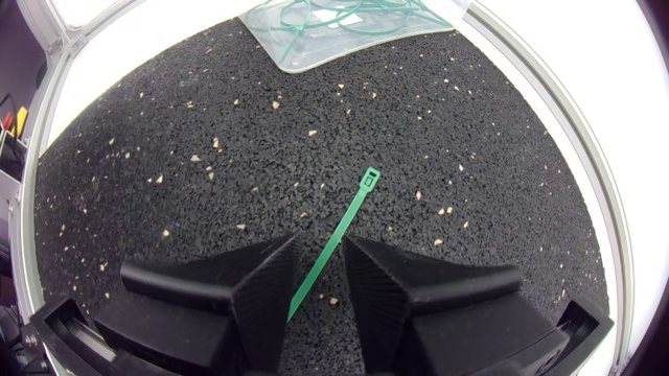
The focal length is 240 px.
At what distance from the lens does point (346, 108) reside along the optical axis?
0.17m

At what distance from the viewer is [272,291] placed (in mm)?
61

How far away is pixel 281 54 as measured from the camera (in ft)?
0.57

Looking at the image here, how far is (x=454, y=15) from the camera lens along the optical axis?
0.20 meters

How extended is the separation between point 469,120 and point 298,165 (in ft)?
0.47

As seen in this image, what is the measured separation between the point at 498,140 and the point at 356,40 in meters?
0.15

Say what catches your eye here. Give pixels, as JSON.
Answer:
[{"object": "green cable tie", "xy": [350, 213]}]

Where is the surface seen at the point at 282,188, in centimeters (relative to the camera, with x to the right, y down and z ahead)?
(-2.5, 0.7, 14.1)

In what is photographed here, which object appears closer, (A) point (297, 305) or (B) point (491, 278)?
(B) point (491, 278)

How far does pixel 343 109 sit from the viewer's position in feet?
0.54

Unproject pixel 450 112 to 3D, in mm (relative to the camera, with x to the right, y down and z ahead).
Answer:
(102, -52, 169)

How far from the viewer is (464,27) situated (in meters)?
0.26

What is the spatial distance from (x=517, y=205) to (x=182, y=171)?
0.25 meters

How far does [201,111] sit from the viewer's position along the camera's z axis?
161mm

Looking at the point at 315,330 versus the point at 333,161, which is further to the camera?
the point at 333,161

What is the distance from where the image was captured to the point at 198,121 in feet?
0.52

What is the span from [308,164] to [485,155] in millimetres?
137

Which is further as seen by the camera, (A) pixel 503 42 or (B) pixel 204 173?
(A) pixel 503 42
